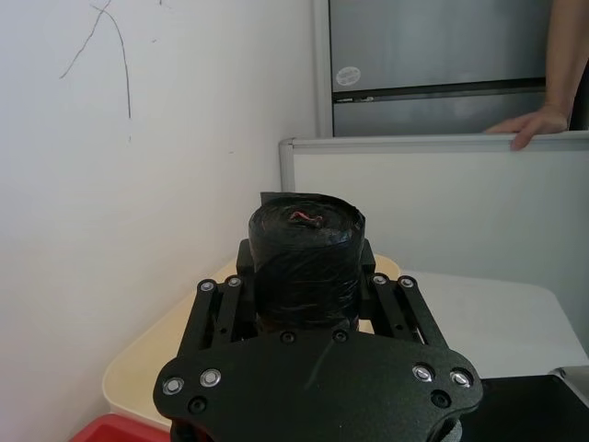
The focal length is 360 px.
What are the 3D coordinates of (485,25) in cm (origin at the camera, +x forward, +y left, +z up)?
(93.4, -50.0, 51.4)

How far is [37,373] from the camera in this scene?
34.0 cm

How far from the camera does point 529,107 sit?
95.8 cm

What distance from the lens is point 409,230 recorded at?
2.690 ft

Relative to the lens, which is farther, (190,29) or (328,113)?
(328,113)

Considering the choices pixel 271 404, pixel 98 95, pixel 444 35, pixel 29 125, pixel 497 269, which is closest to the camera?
pixel 271 404

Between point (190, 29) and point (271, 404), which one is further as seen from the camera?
point (190, 29)

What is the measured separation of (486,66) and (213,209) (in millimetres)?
835

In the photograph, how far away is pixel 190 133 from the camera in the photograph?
0.53 m

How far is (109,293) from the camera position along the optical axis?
42.4 centimetres

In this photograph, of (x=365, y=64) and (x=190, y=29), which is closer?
(x=190, y=29)

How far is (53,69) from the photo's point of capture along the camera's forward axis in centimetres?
32.6

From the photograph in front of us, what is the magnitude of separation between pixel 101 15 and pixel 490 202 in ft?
2.41

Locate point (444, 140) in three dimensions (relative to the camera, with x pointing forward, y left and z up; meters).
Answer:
(0.740, -0.310, 0.168)

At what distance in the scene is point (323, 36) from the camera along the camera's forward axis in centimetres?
103.7

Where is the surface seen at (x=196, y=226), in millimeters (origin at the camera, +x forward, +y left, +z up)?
(572, 153, -6)

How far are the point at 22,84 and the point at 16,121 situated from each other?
0.03 meters

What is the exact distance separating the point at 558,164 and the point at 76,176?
2.622 ft

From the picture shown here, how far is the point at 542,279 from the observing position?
74.8 cm

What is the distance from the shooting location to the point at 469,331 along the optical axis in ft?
1.92

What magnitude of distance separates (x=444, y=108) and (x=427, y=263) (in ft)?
1.58

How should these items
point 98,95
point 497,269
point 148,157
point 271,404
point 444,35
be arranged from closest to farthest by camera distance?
point 271,404 → point 98,95 → point 148,157 → point 497,269 → point 444,35

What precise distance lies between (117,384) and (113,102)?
300mm
